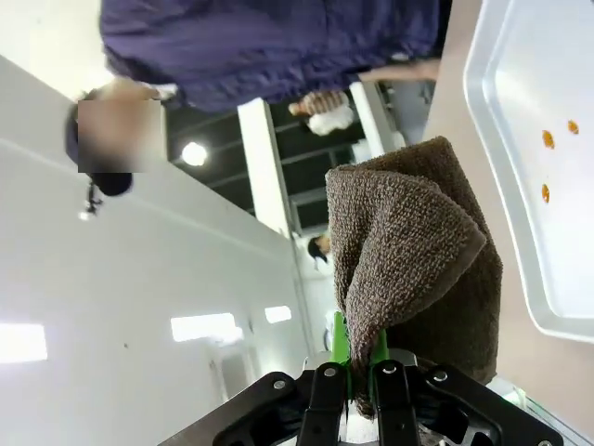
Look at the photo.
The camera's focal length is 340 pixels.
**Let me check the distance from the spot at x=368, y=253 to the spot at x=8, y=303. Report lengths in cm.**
174.3 cm

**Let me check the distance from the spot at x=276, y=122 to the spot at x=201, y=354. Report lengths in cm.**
521.7 cm

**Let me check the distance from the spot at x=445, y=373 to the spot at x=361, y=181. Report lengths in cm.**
7.3 cm

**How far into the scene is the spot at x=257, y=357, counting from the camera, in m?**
3.751 m

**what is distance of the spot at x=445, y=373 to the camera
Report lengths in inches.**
3.5 in

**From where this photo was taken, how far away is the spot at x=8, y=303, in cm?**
116.2 cm

